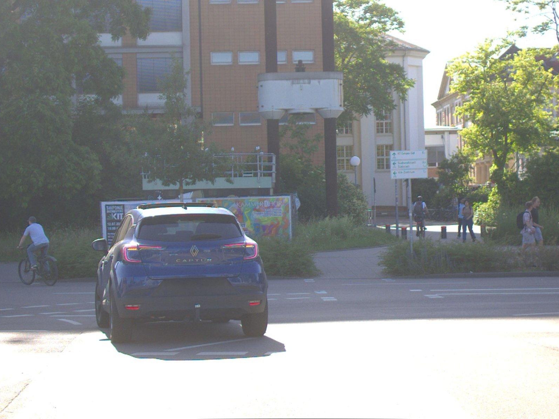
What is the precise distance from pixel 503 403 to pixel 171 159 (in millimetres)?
25596

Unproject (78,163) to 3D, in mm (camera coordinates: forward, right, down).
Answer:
(45299, -7602, -1715)

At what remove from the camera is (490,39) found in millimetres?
71307

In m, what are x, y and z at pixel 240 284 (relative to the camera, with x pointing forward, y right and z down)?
(12.99, -0.43, 0.81)

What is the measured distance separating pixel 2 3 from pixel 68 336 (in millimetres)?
31343

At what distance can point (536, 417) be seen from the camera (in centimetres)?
823

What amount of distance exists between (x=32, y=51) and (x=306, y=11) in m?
27.5

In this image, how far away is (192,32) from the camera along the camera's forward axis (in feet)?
235

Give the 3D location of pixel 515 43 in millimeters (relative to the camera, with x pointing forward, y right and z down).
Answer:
(61016, 12054, -8456)

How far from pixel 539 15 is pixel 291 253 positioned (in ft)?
118

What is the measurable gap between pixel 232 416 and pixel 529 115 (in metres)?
61.1

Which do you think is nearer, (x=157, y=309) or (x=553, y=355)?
(x=553, y=355)

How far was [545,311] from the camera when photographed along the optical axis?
17.5 meters

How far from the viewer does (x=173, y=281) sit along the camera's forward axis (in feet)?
42.4

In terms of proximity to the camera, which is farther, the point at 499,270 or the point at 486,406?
the point at 499,270

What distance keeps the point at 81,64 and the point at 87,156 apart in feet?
12.4

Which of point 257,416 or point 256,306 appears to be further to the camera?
point 256,306

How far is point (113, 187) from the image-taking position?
169 feet

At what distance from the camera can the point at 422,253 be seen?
31.8 metres

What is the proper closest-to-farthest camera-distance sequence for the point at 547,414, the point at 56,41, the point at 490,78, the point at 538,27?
the point at 547,414
the point at 56,41
the point at 538,27
the point at 490,78

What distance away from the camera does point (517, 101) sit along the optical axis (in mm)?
67477

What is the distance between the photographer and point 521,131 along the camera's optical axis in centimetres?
6825

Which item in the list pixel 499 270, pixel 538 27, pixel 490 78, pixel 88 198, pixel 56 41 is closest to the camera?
pixel 499 270
